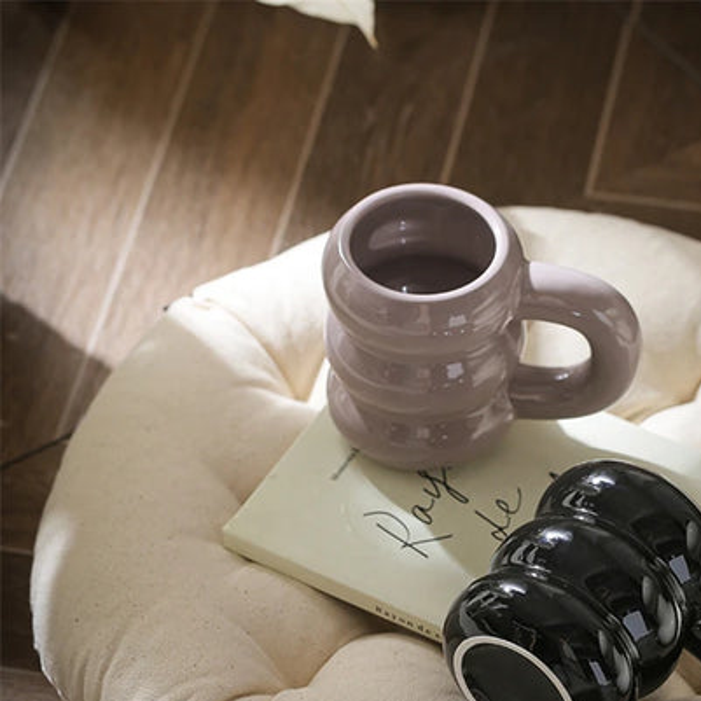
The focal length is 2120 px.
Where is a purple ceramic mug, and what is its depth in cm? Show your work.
Pixel: (457, 327)
Endpoints: (327, 292), (631, 376)
Size in pixels = √((631 - 327)² + (376 - 292)²) = 315 px
Physical size ≈ 12.8 cm
Depth = focal length × physical size / size in pixels = 2120 × 12.8 / 315 = 86.1 cm
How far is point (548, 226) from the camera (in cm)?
101.0
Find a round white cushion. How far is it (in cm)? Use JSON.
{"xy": [383, 698], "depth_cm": 85.5}
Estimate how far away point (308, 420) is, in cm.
95.4
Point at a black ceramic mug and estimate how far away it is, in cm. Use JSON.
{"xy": [612, 631], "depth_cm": 78.9}
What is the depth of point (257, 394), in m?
0.955
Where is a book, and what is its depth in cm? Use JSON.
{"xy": [448, 507], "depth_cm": 90.2}
